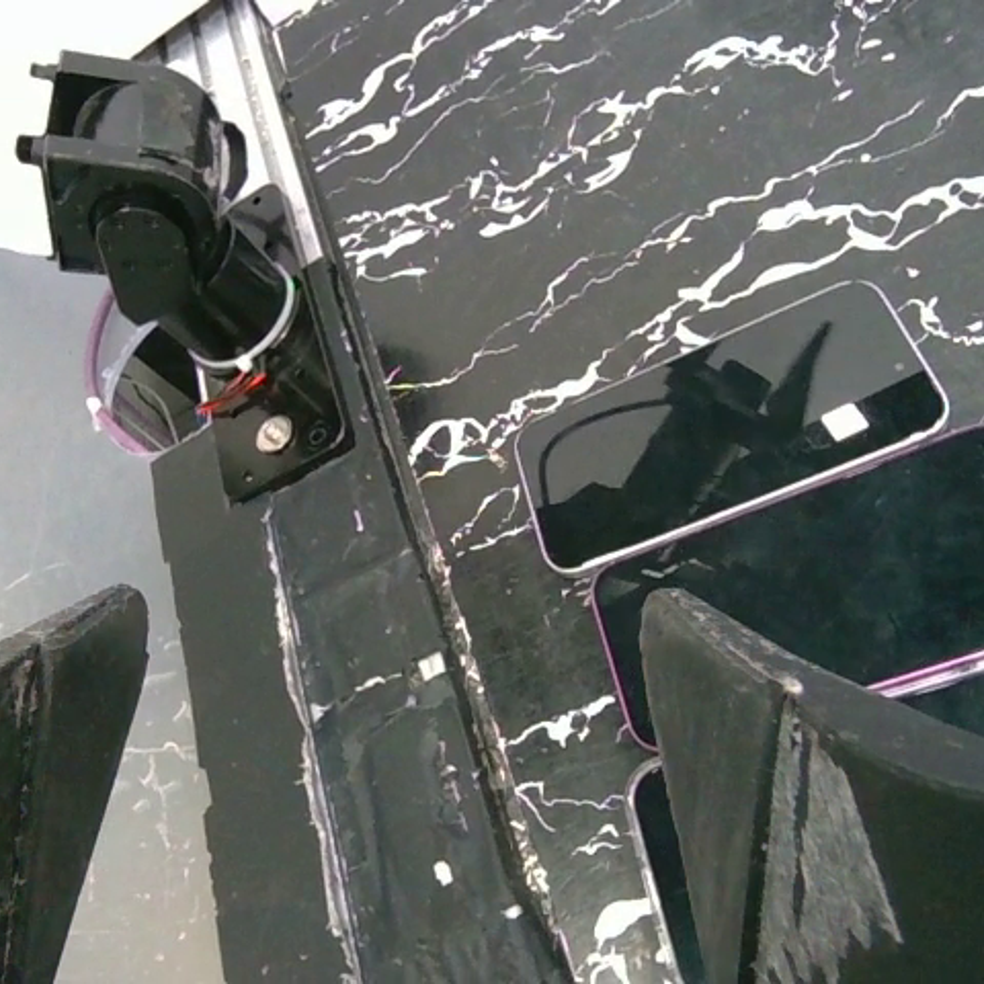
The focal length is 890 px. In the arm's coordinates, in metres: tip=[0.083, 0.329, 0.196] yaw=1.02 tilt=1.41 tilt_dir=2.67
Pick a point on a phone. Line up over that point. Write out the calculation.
Phone: pixel (806, 394)
Spot straight below the gripper: (653, 797)
Gap right in the picture ~ 0.076 m
Gap up in the picture ~ 0.128 m
Picture right, in the arm's axes = (cos(yaw), sin(yaw)) = (cos(1.02), sin(1.02)) = (0.523, 0.852)
Picture up, in the arm's axes = (-sin(yaw), cos(yaw)) = (-0.852, 0.523)
Move = gap right * picture right + gap up * picture up = 0.076 * (0.523, 0.852) + 0.128 * (-0.852, 0.523) = (-0.069, 0.132) m
Goal = tip + move = (0.083, 0.329) + (-0.069, 0.132) = (0.014, 0.461) m
Length of the move = sqrt((-0.069)**2 + 0.132**2) = 0.149 m
Lined up already (within 0.02 m)? 0.149 >= 0.02, so no
